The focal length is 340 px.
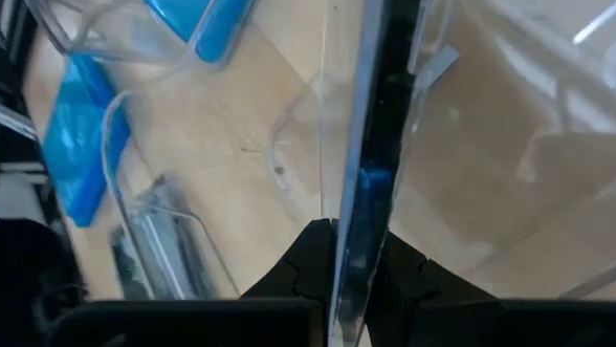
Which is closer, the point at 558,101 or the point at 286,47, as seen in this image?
the point at 558,101

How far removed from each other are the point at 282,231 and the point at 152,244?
156 millimetres

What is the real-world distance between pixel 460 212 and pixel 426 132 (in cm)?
4.4

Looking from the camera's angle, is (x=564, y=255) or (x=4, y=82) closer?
(x=564, y=255)

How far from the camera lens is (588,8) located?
0.139 metres

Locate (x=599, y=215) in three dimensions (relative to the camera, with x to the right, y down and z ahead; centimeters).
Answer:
(12.0, 1.7, 13.8)

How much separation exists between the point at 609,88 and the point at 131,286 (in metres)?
0.403

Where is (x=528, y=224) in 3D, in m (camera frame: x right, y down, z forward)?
(0.100, 0.023, 0.153)

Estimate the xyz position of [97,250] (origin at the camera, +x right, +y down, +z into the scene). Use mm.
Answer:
(-262, 95, 426)

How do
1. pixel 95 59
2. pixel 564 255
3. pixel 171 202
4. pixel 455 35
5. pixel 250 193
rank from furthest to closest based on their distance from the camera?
pixel 95 59
pixel 171 202
pixel 250 193
pixel 455 35
pixel 564 255

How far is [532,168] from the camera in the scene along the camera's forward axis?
15.2 cm

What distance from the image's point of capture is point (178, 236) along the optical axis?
30.8cm

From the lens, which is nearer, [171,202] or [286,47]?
[286,47]

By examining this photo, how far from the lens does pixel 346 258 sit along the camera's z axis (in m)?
0.071

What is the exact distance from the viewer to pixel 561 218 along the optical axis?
14.6 cm

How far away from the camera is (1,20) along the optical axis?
58.5 centimetres

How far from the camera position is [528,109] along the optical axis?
0.153 metres

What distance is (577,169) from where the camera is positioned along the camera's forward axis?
0.142 m

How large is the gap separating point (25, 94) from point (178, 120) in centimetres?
47.8

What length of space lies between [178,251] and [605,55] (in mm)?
312

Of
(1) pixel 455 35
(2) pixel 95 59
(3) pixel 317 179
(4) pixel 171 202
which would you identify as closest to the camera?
(1) pixel 455 35

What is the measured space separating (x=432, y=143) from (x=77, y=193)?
0.412 metres

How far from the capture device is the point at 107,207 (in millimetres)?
409
